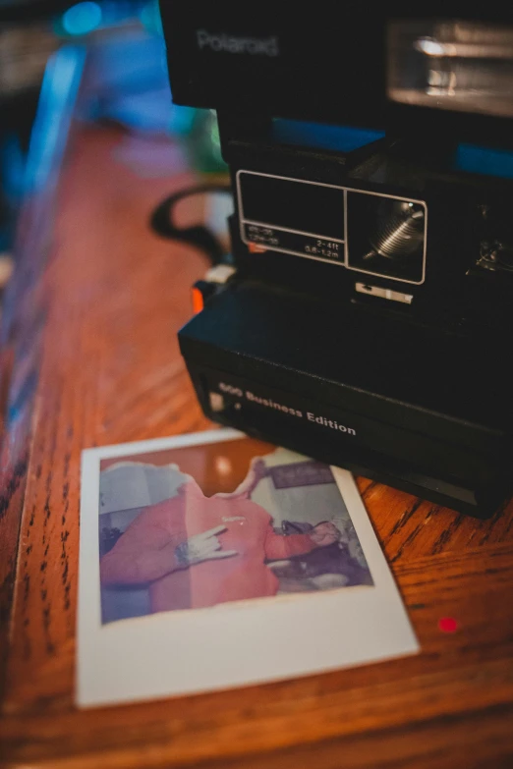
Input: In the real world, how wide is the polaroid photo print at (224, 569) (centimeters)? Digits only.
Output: 8.8
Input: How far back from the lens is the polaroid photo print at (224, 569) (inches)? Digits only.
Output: 12.3
